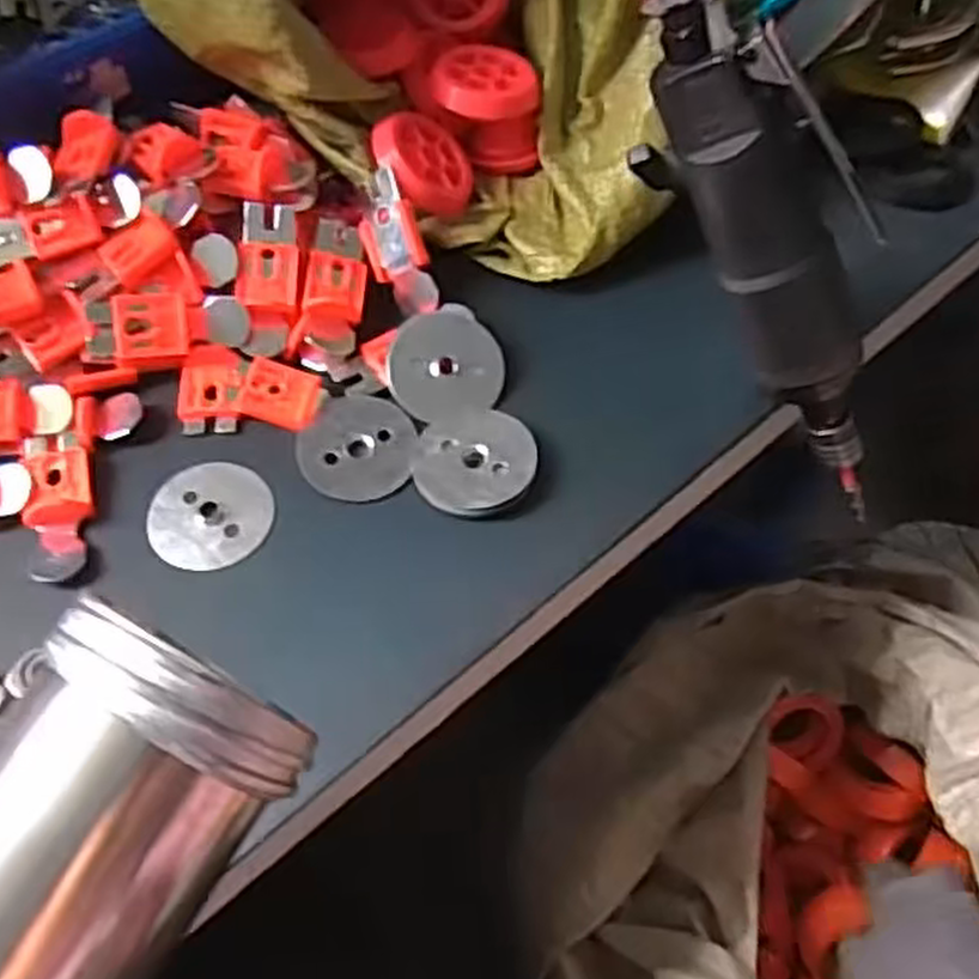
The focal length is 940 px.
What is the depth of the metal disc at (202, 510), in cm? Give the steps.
Endpoints: (145, 515), (275, 515)
True size ≈ 4.9 cm
Size in the image = 275 − 145 = 130 px
Depth = focal length × true size / size in the image = 940 × 4.9 / 130 = 35.4 cm
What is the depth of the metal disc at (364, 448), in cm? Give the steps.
Endpoints: (295, 444), (417, 444)
True size ≈ 4.8 cm
Size in the image = 417 − 295 = 122 px
Depth = focal length × true size / size in the image = 940 × 4.8 / 122 = 37.0 cm
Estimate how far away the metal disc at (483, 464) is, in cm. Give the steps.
Endpoints: (411, 465), (539, 465)
True size ≈ 4.8 cm
Size in the image = 539 − 411 = 128 px
Depth = focal length × true size / size in the image = 940 × 4.8 / 128 = 35.2 cm
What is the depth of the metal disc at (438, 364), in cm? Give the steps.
Endpoints: (386, 365), (506, 365)
True size ≈ 4.8 cm
Size in the image = 506 − 386 = 120 px
Depth = focal length × true size / size in the image = 940 × 4.8 / 120 = 37.6 cm
